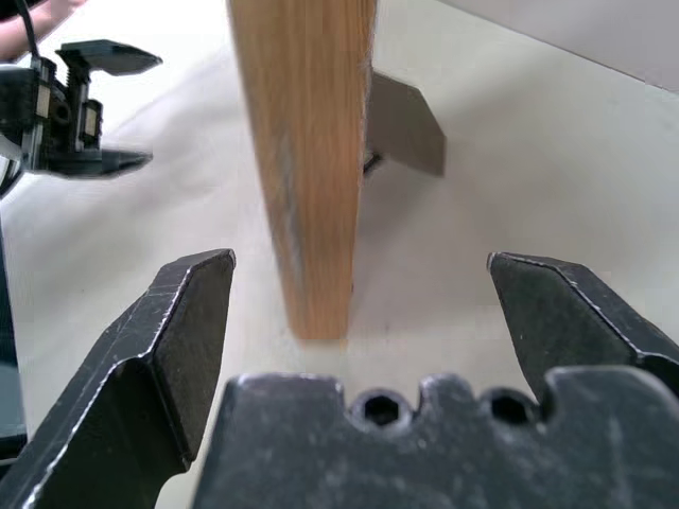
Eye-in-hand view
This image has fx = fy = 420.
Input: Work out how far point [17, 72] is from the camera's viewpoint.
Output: 0.261 metres
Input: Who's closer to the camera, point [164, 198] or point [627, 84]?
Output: point [627, 84]
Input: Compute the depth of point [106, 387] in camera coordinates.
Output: 0.054 metres
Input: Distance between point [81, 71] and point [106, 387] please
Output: 0.318 metres
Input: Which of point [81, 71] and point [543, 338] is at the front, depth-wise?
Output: point [543, 338]
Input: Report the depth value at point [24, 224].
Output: 0.342 metres
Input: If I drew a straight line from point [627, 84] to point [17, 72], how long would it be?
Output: 0.356 metres
